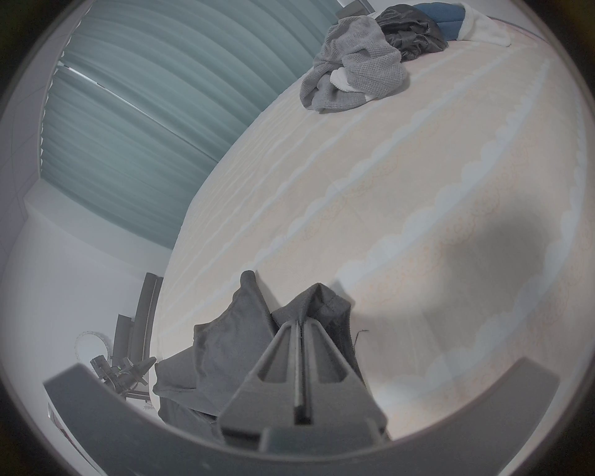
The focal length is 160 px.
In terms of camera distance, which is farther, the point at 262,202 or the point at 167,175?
the point at 167,175

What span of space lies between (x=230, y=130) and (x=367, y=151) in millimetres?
1464

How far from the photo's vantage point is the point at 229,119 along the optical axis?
1.087m

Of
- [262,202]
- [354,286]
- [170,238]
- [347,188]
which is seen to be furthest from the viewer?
[170,238]

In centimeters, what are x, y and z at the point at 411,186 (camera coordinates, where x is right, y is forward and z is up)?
(8.3, 10.0, 3.8)

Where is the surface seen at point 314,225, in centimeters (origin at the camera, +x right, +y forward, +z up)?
(1.6, 14.9, 1.2)

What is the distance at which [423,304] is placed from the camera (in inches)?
2.79

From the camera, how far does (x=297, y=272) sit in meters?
0.140

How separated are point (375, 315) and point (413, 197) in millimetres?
84

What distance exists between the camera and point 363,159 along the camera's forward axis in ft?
0.459

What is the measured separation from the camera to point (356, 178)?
0.136 m

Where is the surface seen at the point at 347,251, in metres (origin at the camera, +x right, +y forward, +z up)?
(0.037, 0.117, -0.009)

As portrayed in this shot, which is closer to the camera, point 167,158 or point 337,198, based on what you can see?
point 337,198

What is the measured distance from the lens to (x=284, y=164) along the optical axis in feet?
0.796

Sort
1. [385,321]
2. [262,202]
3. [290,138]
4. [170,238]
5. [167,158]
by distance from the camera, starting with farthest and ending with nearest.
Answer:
[170,238]
[167,158]
[290,138]
[262,202]
[385,321]

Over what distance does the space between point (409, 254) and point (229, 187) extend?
1.558 feet

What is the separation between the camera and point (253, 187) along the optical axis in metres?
0.292

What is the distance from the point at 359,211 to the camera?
0.123 meters

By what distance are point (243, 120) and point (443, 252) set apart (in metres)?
1.535

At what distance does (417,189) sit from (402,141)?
58mm

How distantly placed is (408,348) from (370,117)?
0.743 feet

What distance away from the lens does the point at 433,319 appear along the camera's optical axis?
0.064m
